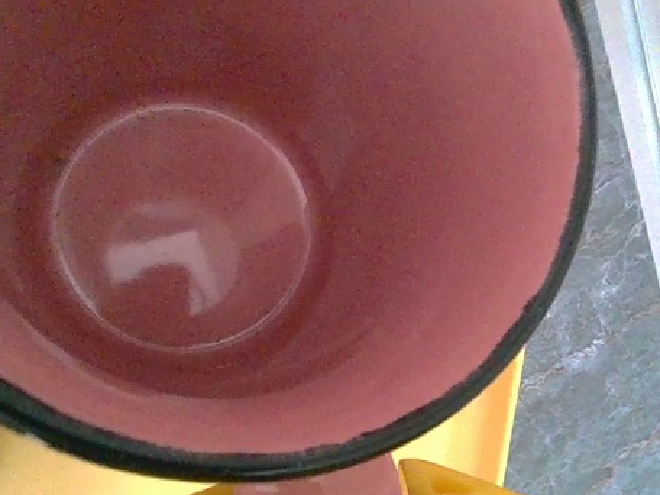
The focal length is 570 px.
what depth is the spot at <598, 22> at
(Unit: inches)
8.8 inches.
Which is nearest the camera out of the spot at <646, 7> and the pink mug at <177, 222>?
The pink mug at <177, 222>.
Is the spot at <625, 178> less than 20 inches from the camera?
Yes.
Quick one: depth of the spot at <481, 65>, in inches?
3.2 inches.
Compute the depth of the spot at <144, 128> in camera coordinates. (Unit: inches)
5.9 inches.
